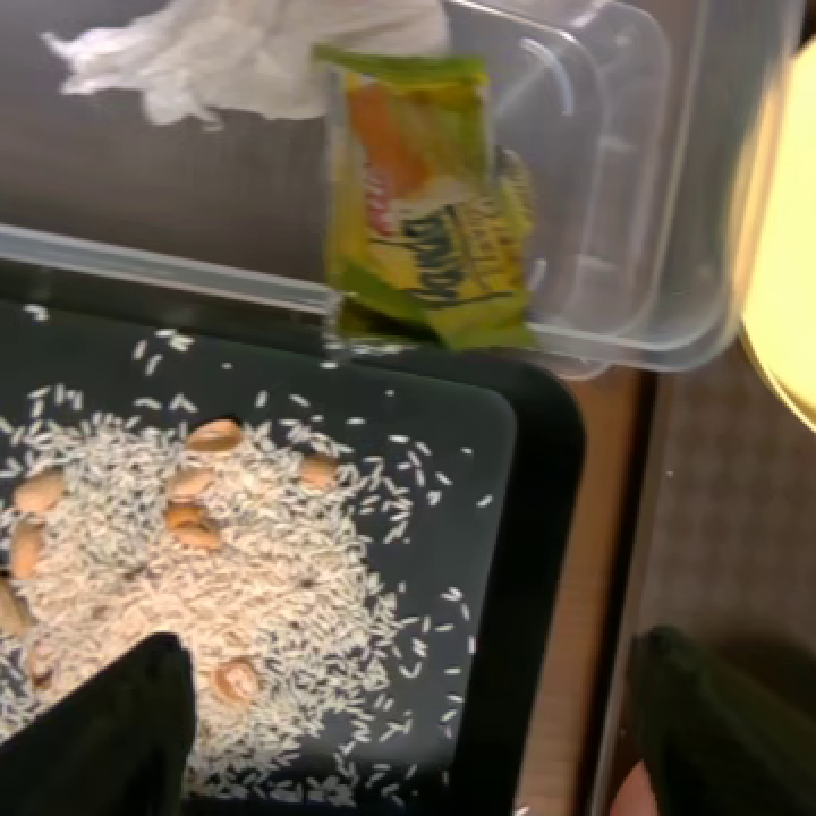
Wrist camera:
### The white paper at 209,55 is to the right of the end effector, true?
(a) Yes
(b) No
(b)

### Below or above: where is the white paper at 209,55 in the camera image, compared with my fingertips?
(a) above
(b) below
(a)

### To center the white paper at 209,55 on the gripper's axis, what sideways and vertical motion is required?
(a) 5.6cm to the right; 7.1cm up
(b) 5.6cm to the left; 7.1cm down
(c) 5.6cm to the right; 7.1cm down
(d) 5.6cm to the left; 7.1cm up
(d)

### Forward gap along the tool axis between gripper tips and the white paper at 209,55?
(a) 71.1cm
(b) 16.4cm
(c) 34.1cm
(b)

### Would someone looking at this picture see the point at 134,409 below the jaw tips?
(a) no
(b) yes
(a)

